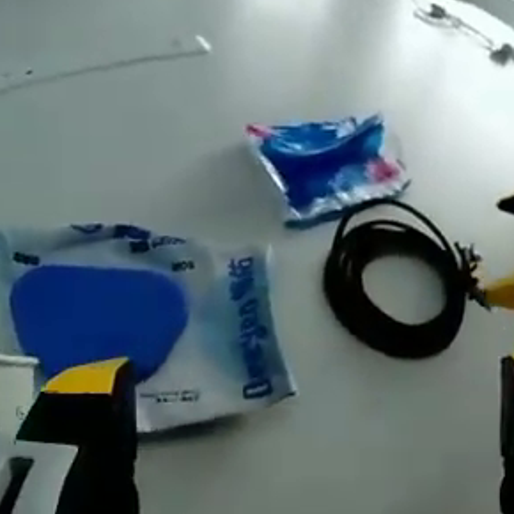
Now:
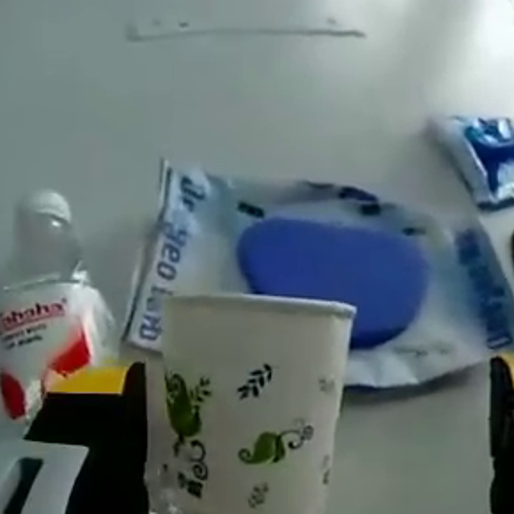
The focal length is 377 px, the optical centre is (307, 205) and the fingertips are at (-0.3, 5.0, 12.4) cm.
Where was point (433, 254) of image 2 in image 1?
[200, 289]
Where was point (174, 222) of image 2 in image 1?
out of view
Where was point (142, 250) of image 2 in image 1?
out of view
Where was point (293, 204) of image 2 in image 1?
[65, 249]
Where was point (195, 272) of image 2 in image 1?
out of view
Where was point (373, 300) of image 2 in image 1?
[124, 343]
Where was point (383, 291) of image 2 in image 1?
[137, 333]
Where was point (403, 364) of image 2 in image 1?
[142, 410]
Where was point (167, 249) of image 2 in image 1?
out of view
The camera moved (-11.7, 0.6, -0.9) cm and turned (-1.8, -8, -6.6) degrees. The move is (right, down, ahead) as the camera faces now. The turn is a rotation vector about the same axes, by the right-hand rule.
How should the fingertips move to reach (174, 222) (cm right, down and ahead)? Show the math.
In image 1: out of view, so can't triangulate
Depth by eye ≈ 18.6 cm
Right of the camera ≈ -6.9 cm
Down from the camera ≈ 0.9 cm
Offset = (right, down, depth) - fingertips = (-6.9, 0.9, 18.6) - (-0.3, 5.0, 12.4) = (-6.6, -4.1, 6.2) cm
Between the fingers? no
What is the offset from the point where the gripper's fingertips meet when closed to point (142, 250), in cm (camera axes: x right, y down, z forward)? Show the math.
In image 1: out of view, so can't triangulate
Depth by eye ≈ 17.5 cm
Right of the camera ≈ -8.3 cm
Down from the camera ≈ 2.3 cm
Offset = (right, down, depth) - fingertips = (-8.3, 2.3, 17.5) - (-0.3, 5.0, 12.4) = (-8.0, -2.7, 5.1) cm
Between the fingers? no
